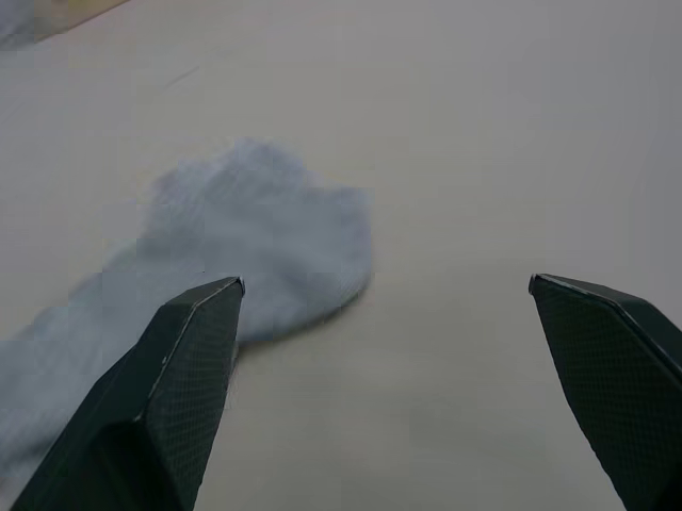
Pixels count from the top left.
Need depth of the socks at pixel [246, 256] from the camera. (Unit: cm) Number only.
20.1
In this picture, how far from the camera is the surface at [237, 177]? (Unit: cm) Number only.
24.8
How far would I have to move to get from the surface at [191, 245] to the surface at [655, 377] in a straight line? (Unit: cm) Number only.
20.3
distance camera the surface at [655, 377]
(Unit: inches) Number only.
2.4
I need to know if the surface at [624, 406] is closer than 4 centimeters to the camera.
nope
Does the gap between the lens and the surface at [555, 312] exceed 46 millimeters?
yep
